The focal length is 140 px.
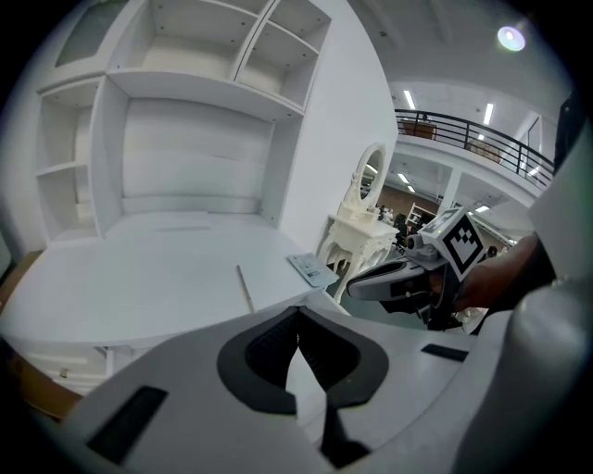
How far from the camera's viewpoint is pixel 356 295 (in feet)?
0.59

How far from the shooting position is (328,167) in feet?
3.21

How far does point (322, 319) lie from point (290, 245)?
458 millimetres

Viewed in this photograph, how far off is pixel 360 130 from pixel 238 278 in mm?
1422

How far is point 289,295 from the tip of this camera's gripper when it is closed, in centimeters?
22.0

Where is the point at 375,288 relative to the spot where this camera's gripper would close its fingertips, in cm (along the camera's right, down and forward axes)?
(9.7, 1.3, 5.3)

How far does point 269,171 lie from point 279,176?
103 mm

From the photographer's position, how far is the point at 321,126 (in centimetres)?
76.6

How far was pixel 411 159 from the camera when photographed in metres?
3.21

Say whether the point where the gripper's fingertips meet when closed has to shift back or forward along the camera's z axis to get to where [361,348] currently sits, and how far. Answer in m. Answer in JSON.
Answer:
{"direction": "back", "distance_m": 0.057}

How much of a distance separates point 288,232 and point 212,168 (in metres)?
0.66

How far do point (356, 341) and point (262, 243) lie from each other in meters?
0.47

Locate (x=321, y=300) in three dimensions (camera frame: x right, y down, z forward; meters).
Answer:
(0.083, 0.202, 0.427)

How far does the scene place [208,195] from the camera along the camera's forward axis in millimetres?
601

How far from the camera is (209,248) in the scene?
38.9cm

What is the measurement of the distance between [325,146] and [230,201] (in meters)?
0.74

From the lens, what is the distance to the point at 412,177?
387.3 centimetres

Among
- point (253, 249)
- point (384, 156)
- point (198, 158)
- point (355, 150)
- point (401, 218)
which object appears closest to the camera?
point (253, 249)

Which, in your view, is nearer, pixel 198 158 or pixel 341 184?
pixel 198 158

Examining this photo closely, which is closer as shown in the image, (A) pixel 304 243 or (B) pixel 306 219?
(B) pixel 306 219

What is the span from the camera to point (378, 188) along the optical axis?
1.57m

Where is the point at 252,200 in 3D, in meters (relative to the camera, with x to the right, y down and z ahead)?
(-0.238, -0.210, 0.749)

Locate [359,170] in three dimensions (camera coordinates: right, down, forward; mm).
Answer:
(619, -645, 1198)

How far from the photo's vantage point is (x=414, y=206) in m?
4.15

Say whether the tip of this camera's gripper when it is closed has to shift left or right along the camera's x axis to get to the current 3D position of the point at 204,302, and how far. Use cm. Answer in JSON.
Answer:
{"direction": "left", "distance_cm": 18.6}

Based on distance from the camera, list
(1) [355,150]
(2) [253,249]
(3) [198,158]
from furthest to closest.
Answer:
(1) [355,150] > (3) [198,158] > (2) [253,249]

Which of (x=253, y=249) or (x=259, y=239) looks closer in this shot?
(x=253, y=249)
